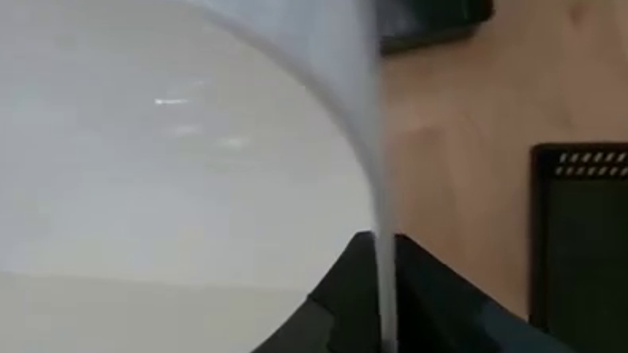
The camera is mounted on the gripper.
How far is point [315, 204] from where the picture was taken (centimeters)? Answer in JSON.
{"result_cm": 16.8}
How far is point [237, 110] from where the picture was taken (centimeters)? Answer in JSON.
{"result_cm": 16.6}
How far is point [376, 282] from where the picture was taken (centimeters)? Answer in JSON.
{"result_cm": 8.3}
How far is point [113, 320] from where the picture was taken (centimeters)? Answer in JSON.
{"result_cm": 18.7}
How far is point [247, 236] from where the picture was taken (centimeters)? Answer in JSON.
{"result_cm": 18.0}
How far is point [407, 288] from where the picture was taken (centimeters)? Answer in JSON.
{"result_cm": 8.1}
Between point [315, 204] and point [247, 236], what's the distance (centimeters)? Answer in JSON.
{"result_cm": 2.9}
